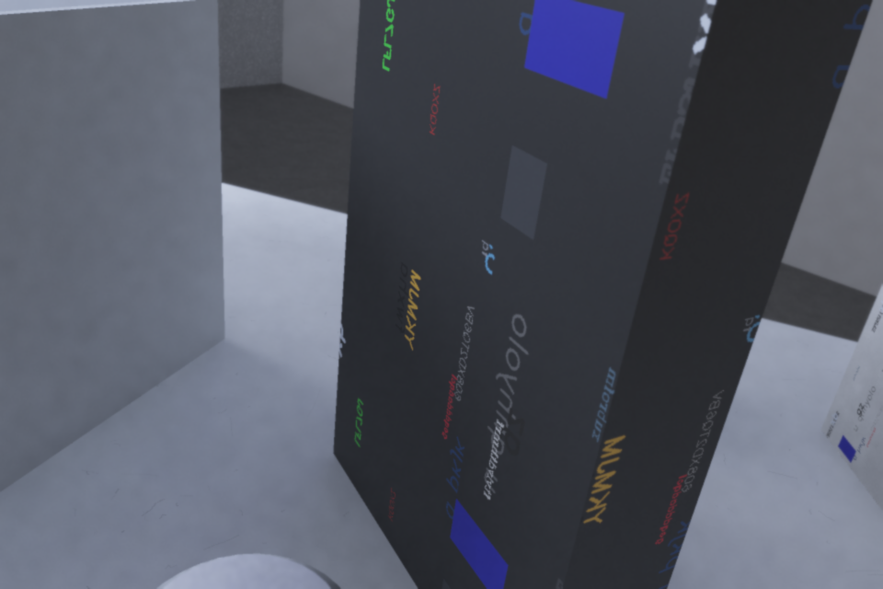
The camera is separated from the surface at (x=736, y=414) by 50.2 centimetres.
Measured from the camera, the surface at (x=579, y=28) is 19.9 centimetres away.
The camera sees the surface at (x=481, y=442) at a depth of 27.4 centimetres.
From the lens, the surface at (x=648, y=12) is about 17.8 centimetres away.
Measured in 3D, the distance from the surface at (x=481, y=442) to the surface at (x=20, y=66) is 24.7 centimetres.
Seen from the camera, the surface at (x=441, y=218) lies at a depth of 27.7 centimetres.
